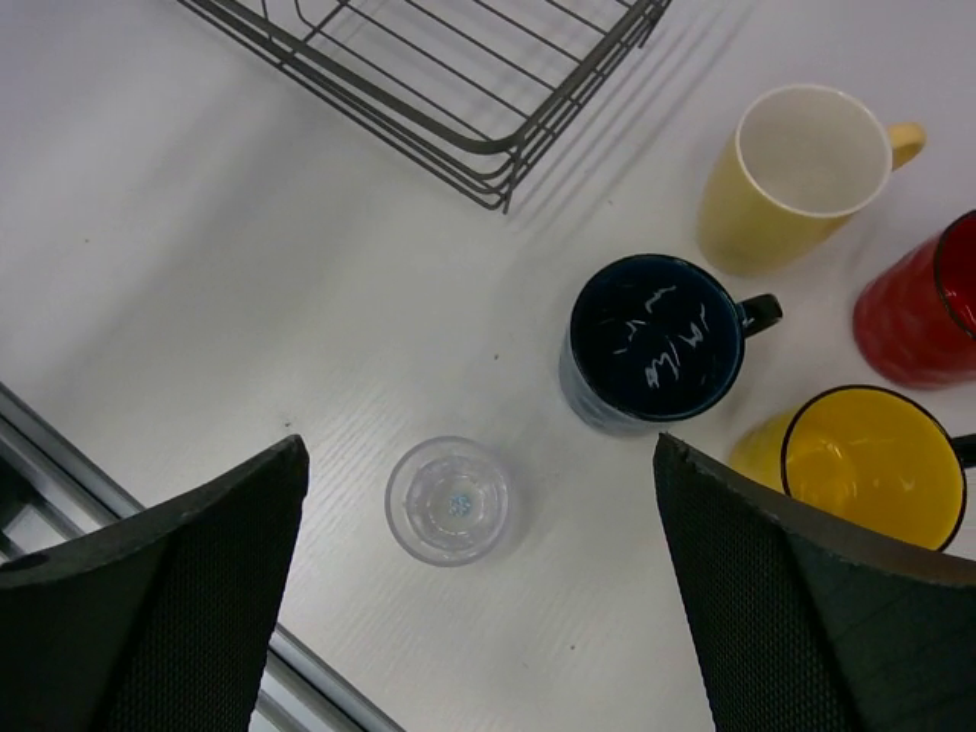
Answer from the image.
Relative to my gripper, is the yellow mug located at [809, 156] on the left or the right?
Right.
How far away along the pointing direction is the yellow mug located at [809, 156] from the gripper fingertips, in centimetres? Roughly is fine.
23 cm.
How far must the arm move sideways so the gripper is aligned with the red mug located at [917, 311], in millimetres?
241 mm right.
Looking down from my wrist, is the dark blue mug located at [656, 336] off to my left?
No.
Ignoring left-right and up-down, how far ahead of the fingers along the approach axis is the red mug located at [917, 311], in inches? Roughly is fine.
6 in.
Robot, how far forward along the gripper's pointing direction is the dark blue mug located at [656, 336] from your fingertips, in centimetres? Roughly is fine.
17 cm.
